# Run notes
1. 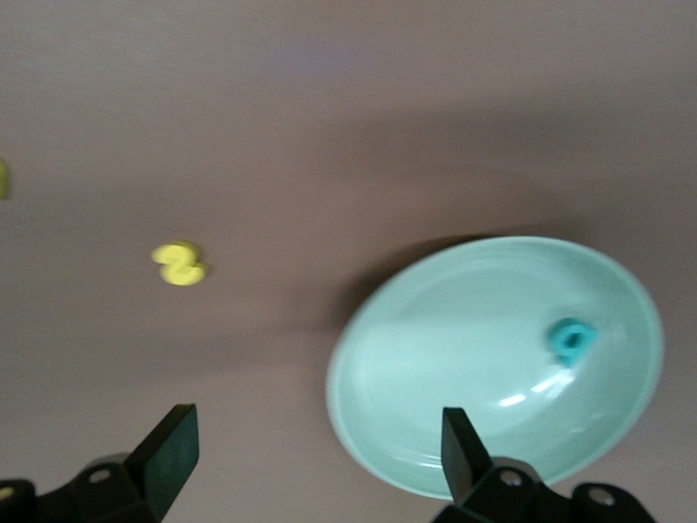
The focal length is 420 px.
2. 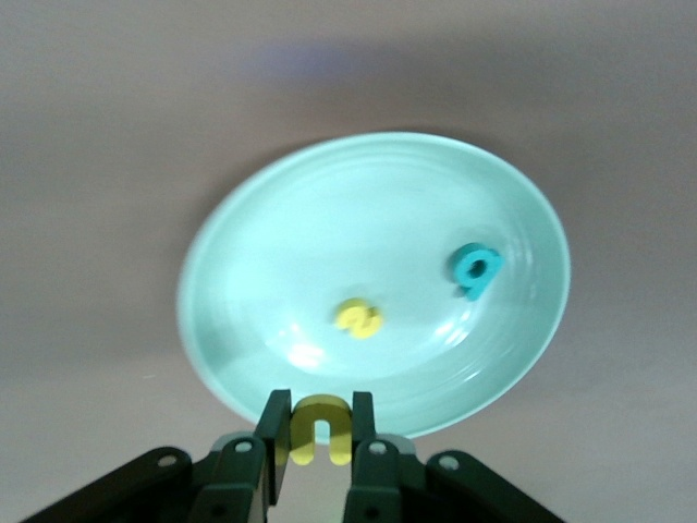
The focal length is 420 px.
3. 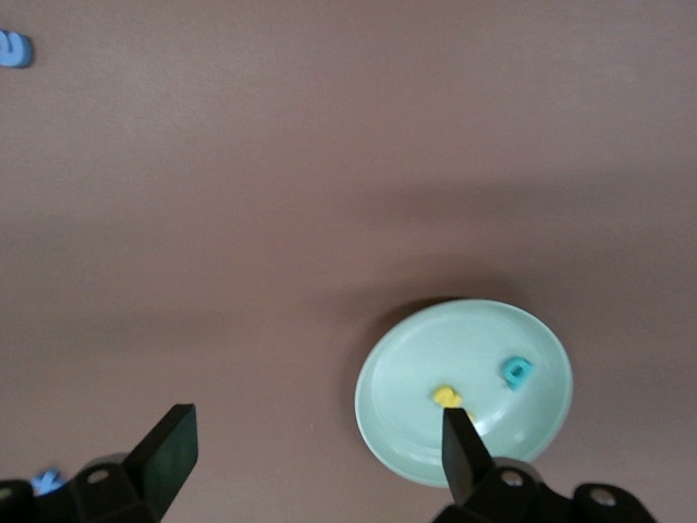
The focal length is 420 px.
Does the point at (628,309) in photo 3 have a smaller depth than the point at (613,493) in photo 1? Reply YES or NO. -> NO.
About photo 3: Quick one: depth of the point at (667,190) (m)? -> 0.355
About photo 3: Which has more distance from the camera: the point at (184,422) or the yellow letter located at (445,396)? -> yellow letter located at (445,396)
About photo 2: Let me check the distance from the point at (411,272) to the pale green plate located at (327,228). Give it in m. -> 0.054
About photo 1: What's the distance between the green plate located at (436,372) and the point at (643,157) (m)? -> 0.172
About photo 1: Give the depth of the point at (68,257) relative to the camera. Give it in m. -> 0.239
